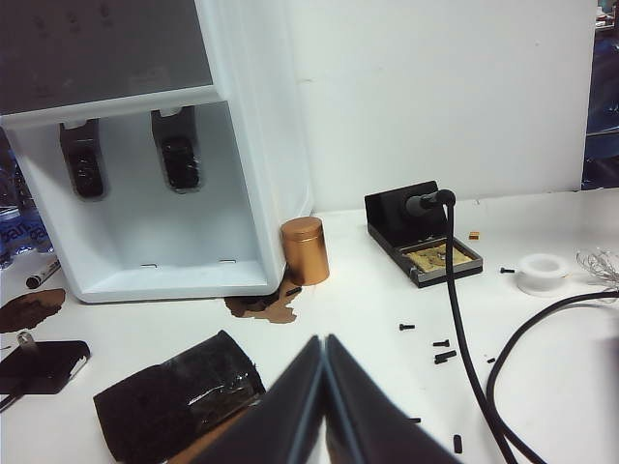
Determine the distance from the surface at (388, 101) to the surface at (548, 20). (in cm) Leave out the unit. 22.5
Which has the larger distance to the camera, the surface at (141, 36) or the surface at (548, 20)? surface at (548, 20)
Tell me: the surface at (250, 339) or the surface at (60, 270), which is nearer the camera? surface at (250, 339)
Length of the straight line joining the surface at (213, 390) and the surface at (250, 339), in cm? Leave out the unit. 10.9
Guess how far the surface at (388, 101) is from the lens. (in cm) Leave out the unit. 64.9
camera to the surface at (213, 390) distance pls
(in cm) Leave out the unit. 30.1
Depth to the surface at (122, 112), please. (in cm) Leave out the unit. 40.4
